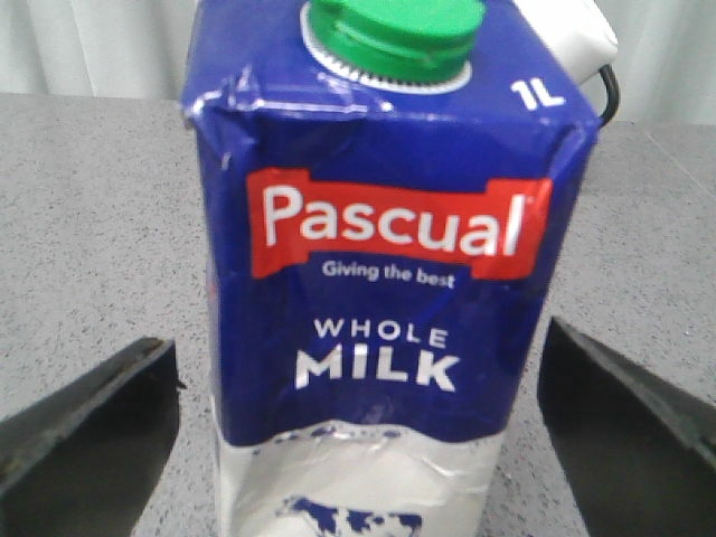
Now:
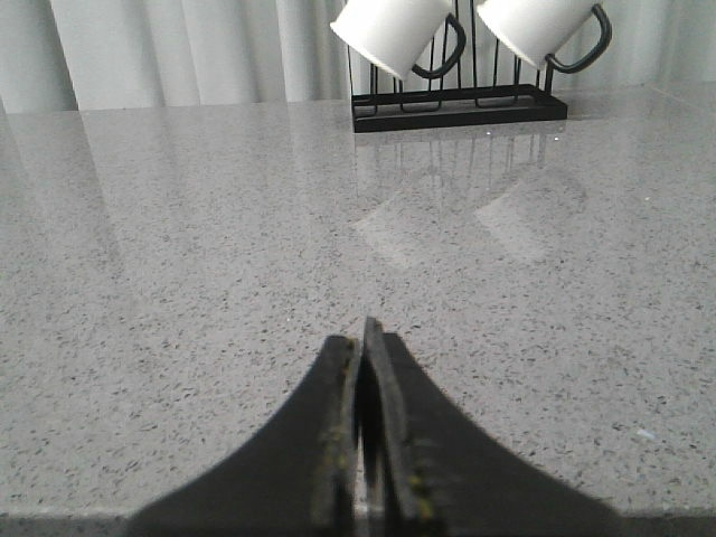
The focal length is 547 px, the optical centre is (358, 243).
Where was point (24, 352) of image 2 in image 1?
out of view
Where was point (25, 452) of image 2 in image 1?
out of view
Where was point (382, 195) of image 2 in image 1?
hidden
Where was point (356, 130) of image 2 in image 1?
hidden
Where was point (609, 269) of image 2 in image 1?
out of view
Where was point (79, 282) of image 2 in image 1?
out of view
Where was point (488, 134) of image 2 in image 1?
hidden
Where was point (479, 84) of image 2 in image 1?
hidden
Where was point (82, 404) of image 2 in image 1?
out of view
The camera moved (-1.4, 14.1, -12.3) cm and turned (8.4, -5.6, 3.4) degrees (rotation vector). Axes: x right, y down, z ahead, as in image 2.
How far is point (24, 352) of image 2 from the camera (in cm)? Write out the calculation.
In image 1: out of view, so can't triangulate
Depth ~ 25.7 cm
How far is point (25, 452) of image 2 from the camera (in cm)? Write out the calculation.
In image 1: out of view, so can't triangulate
Depth ~ 20.2 cm
